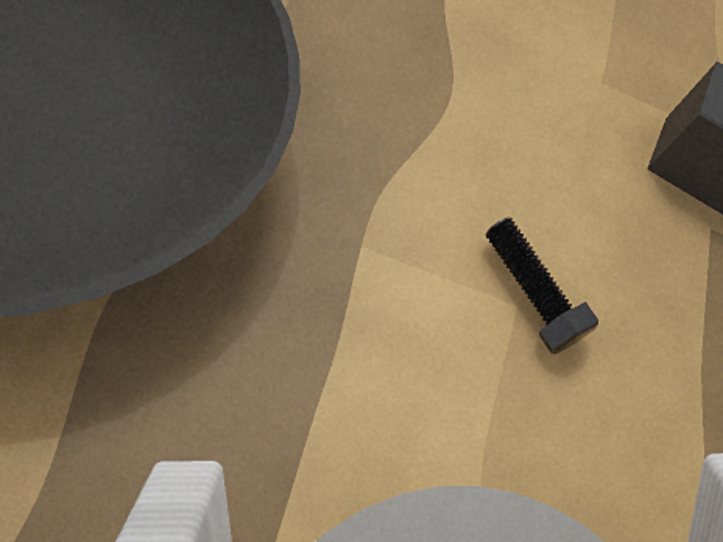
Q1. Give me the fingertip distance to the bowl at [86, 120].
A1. 6 in

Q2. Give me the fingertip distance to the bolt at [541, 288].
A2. 5 in

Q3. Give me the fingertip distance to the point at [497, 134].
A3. 7 in

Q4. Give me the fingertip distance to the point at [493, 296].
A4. 5 in

